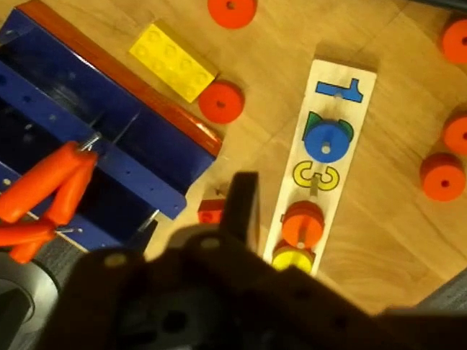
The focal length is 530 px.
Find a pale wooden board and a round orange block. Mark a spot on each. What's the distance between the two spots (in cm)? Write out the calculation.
Pale wooden board: pixel (337, 109), depth ≈ 43.9 cm
Round orange block: pixel (442, 174), depth ≈ 45.0 cm
Offset across the image ≈ 10.6 cm
Depth offset = 45.0 - 43.9 = 1.1 cm
Straight-line distance = √(offset across the image² + depth offset²) = √(10.6² + 1.1²) = 10.7 cm
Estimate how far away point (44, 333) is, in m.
0.088
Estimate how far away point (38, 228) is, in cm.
35.0
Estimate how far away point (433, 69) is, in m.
0.435
